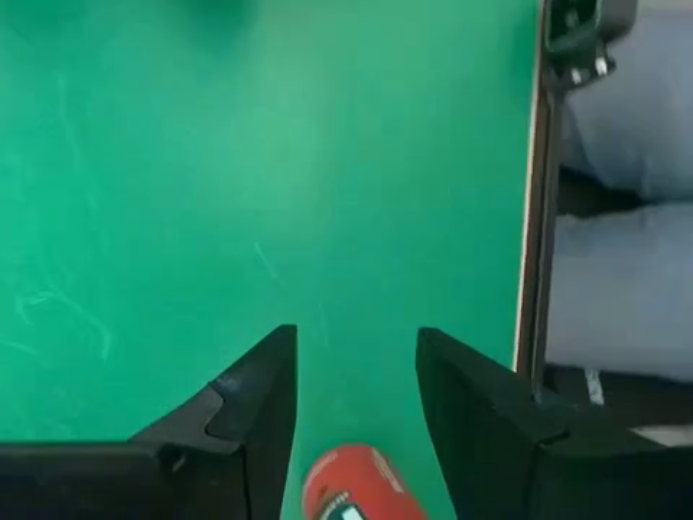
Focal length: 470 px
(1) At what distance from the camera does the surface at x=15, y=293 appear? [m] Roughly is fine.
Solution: 0.26 metres, roughly.
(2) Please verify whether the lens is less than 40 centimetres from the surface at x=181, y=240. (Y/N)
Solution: Y
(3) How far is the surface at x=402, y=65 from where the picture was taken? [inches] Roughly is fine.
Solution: Estimated at 12 inches.
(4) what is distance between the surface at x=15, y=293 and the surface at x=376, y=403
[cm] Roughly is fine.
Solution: About 23 centimetres apart.
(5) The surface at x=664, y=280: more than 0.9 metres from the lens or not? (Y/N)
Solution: N
